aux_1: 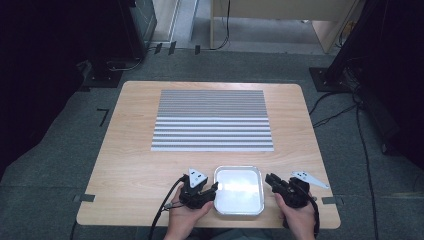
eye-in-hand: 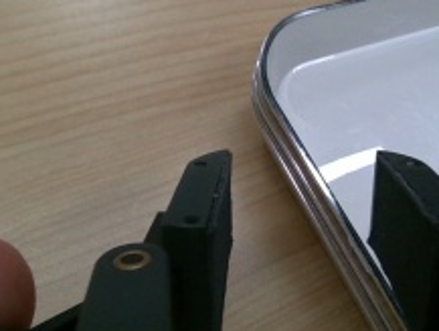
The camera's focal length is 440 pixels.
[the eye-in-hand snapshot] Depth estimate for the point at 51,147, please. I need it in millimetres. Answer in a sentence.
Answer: Measured from the camera, the point at 51,147 is 141 millimetres away.
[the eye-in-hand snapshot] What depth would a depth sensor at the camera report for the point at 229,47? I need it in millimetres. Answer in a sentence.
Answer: The camera is separated from the point at 229,47 by 170 millimetres.
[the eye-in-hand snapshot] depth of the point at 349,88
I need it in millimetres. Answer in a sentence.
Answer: The distance between the lens and the point at 349,88 is 168 millimetres.
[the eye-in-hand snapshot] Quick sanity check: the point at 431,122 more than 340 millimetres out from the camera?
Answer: no
